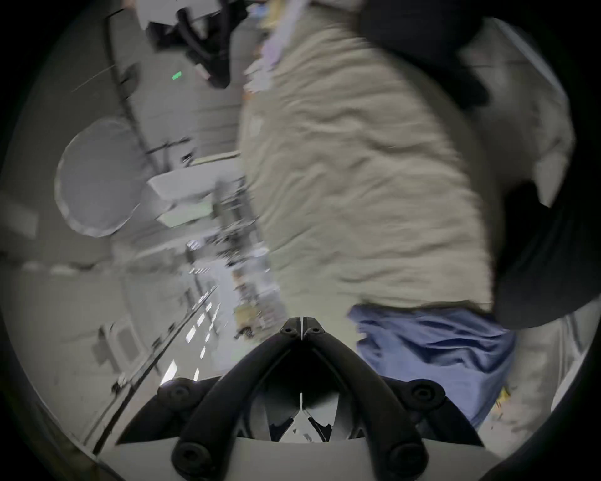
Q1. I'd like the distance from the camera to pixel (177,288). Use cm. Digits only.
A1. 662.5

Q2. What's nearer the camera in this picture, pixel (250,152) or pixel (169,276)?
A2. pixel (250,152)

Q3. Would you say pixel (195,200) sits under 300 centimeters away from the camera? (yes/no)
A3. No.

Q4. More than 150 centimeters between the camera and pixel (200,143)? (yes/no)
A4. No.

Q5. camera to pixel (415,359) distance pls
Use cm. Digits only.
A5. 26.2

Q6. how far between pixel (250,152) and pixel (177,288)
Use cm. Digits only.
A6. 821.2

